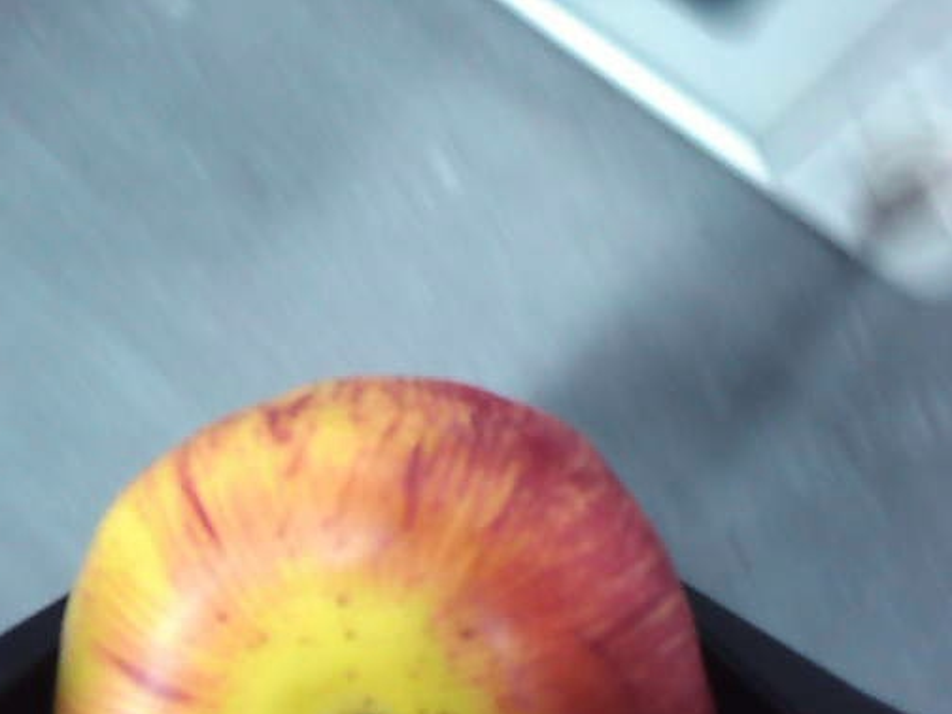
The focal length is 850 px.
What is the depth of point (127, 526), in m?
0.076
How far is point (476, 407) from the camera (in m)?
0.080
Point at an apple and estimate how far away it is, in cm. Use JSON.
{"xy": [382, 628], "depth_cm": 6.8}
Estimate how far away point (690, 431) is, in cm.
29.1
